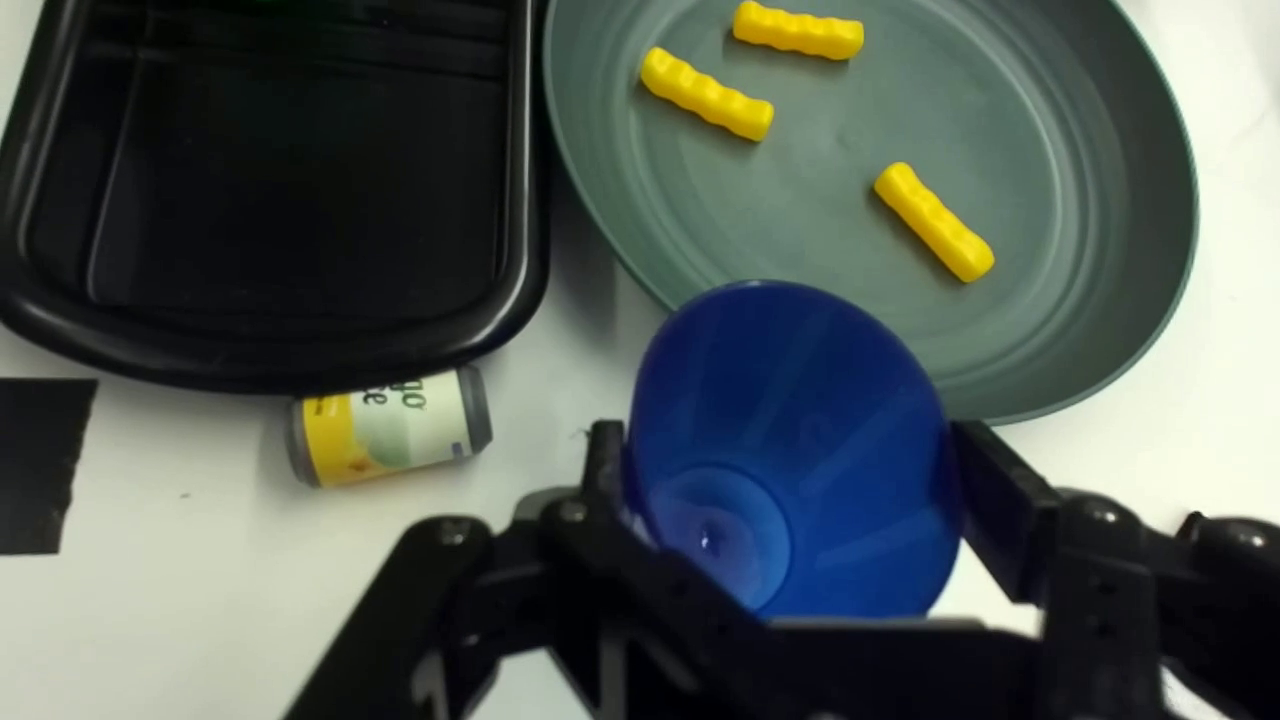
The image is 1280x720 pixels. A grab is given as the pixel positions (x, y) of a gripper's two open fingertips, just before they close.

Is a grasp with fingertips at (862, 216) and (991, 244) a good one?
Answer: No

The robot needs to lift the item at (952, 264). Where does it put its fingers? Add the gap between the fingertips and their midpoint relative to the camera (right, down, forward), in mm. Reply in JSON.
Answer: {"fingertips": [[899, 254], [951, 204]], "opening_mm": 35, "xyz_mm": [109, -52, 284]}

